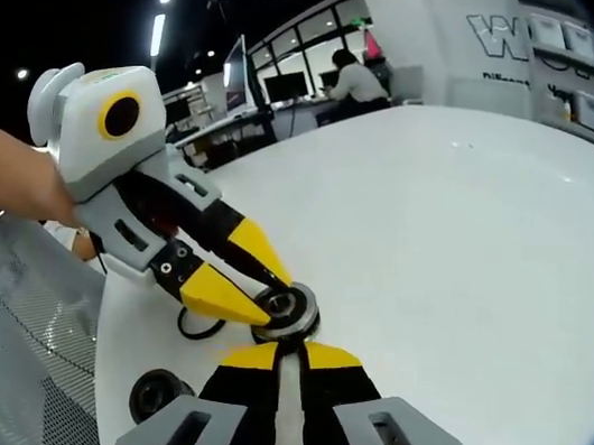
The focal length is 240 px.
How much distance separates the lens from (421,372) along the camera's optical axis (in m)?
0.091

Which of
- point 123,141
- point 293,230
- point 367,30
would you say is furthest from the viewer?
point 367,30

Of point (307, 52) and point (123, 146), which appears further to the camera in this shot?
point (307, 52)

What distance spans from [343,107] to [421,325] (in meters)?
2.068

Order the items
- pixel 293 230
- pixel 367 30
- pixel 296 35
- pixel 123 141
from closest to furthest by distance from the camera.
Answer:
1. pixel 123 141
2. pixel 293 230
3. pixel 367 30
4. pixel 296 35

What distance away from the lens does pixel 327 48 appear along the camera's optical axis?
2966mm

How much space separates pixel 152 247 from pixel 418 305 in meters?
0.158

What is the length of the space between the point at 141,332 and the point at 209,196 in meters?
0.133

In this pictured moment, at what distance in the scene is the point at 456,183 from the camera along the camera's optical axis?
0.782 feet

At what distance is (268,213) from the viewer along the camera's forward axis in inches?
11.04

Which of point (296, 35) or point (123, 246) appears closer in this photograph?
point (123, 246)

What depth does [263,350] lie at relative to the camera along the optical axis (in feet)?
0.307

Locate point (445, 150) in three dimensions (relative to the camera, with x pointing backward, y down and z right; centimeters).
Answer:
(-33.7, -12.3, 25.5)

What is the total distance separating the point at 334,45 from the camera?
112.39 inches

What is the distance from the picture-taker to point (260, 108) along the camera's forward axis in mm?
645

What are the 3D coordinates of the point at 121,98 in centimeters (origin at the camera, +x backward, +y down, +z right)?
(-8.6, -6.6, -9.1)

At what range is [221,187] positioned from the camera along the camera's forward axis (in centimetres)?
42.2

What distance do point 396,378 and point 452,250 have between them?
11.0cm

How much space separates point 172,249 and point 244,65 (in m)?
0.645

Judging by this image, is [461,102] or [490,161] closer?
[490,161]

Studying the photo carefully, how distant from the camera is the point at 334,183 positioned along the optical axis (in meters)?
0.311

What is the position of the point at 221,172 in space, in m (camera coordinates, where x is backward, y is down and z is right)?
(-0.535, -0.120, -0.179)

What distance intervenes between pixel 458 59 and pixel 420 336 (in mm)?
2392
